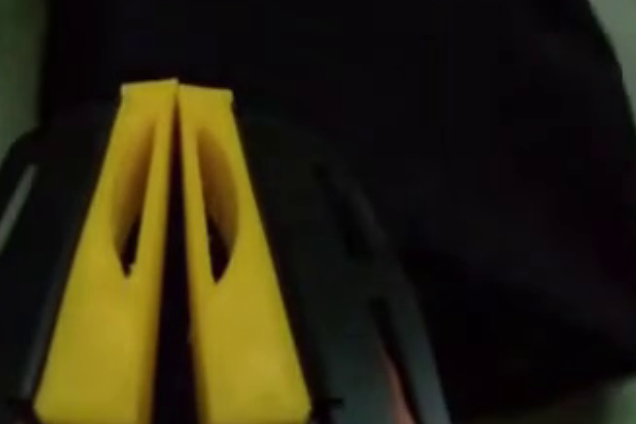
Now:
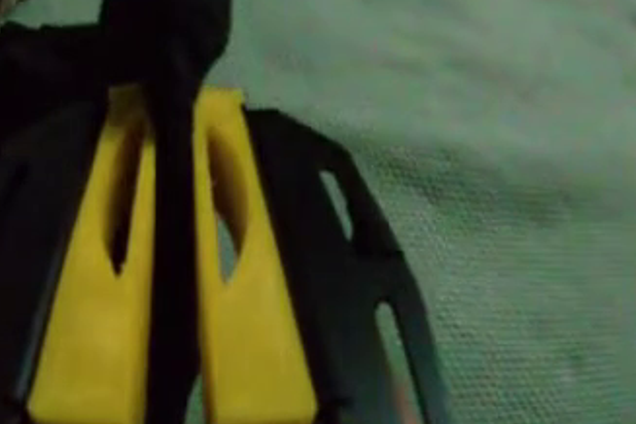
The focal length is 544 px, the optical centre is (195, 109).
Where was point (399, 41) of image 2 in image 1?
out of view
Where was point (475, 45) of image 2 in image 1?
out of view
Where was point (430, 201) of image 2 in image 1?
out of view
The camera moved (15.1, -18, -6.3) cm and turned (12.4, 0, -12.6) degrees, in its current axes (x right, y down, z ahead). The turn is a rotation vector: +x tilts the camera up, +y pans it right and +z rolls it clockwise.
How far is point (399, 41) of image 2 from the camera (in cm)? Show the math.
In image 1: out of view, so can't triangulate
Estimated depth ≈ 55.2 cm
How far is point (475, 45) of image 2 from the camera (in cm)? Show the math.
In image 1: out of view, so can't triangulate
Estimated depth ≈ 55.7 cm
